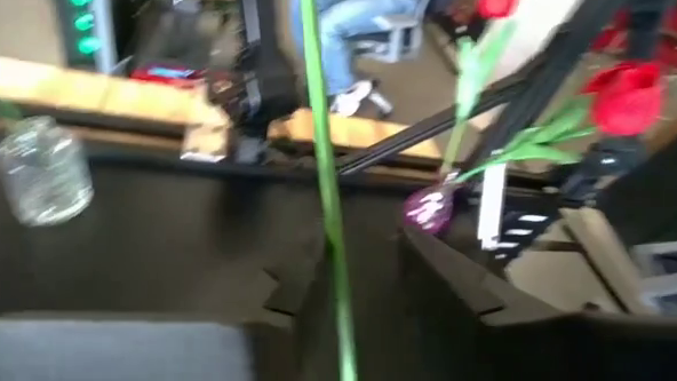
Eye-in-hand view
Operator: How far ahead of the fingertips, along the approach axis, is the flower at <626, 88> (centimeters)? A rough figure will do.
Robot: 15 centimeters
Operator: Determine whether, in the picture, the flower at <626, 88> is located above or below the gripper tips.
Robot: above
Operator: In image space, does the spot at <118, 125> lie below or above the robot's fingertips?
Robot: above
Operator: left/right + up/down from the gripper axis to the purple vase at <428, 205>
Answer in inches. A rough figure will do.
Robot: 5 inches to the right / 6 inches down
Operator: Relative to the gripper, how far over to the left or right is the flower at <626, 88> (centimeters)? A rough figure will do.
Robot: 18 centimeters to the right
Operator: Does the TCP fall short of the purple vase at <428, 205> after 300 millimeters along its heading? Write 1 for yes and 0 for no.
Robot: 1
